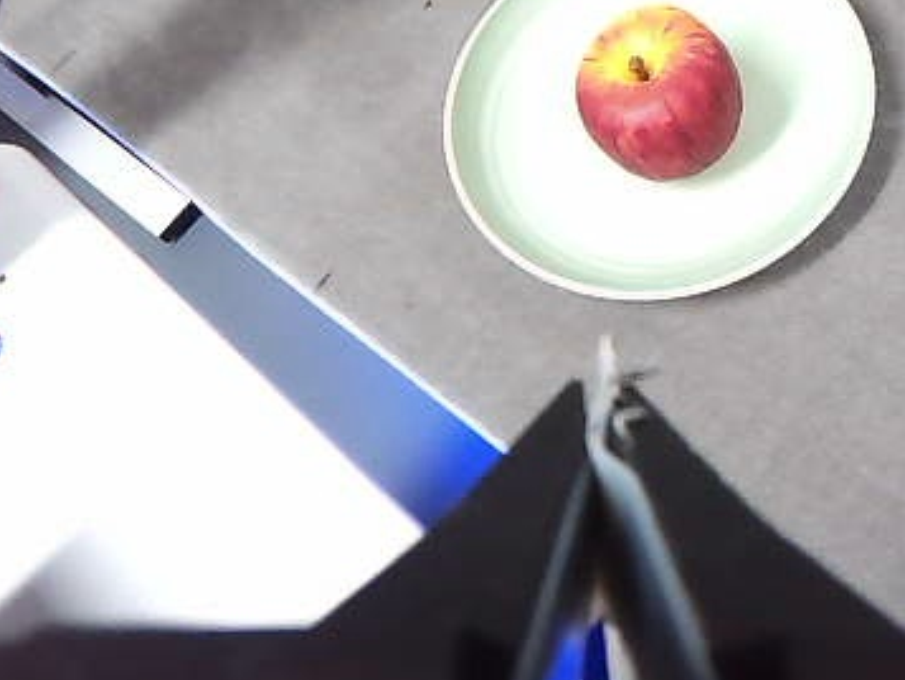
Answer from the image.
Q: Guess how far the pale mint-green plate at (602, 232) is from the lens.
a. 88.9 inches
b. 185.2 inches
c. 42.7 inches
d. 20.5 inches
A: d.
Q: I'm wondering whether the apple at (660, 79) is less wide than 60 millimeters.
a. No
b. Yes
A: a.
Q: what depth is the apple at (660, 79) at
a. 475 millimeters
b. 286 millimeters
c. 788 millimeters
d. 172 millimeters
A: a.
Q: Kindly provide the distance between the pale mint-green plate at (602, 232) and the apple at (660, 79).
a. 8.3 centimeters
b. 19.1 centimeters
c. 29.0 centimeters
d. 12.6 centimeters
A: a.
